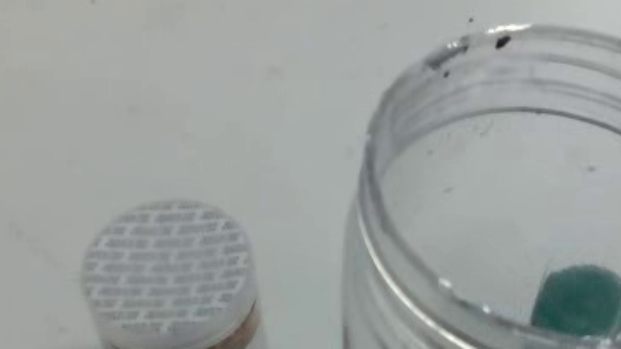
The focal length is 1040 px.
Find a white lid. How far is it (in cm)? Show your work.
Position in the image: (169, 279)
Edges: (85, 291), (252, 266)
Span in the image = √((252 - 85)² + (291 - 266)²) = 169 px
Physical span ≈ 6.1 cm
Distance from the camera = focal length · physical span / span in the image = 1040 · 6.1 / 169 = 37.5 cm
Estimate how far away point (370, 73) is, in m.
0.618
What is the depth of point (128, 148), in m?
0.587
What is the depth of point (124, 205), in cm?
56.1
